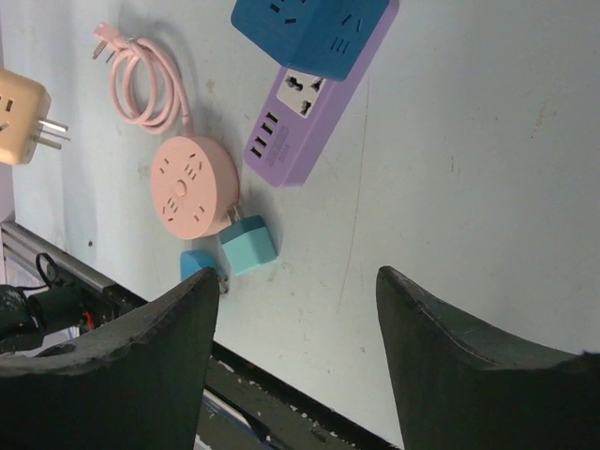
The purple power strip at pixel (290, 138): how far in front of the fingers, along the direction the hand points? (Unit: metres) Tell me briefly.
0.165 m in the pointing direction.

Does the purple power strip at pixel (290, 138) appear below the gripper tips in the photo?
No.

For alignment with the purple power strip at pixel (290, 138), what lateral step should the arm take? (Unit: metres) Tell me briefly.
Should be 0.005 m left.

